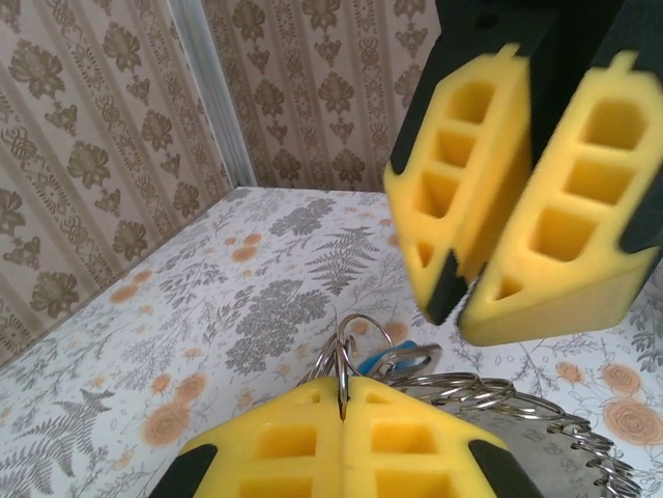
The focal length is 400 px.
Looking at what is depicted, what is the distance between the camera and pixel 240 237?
2.174ft

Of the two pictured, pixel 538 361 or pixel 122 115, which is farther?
pixel 122 115

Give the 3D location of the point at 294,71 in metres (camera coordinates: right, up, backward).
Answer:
(-0.071, 0.312, -0.704)

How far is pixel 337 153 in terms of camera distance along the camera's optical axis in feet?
2.51

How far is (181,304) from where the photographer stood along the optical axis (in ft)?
1.77

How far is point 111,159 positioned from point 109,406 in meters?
0.40

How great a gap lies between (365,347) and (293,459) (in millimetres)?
368

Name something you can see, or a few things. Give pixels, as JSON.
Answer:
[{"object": "thin keyring", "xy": [357, 330]}]

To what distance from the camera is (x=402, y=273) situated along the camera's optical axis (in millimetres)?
509

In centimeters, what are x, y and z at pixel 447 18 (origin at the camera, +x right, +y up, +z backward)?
(3.3, 6.7, -11.6)

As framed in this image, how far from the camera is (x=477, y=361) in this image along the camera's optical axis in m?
0.38

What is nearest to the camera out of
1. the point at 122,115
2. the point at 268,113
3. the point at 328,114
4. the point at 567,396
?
the point at 567,396

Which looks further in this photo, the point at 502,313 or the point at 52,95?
the point at 52,95

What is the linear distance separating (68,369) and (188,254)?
233 mm

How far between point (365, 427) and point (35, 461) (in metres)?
0.45

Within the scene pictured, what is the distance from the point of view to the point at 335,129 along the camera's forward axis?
29.01 inches

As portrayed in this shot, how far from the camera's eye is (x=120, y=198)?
656 mm

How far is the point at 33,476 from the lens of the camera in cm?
36.2
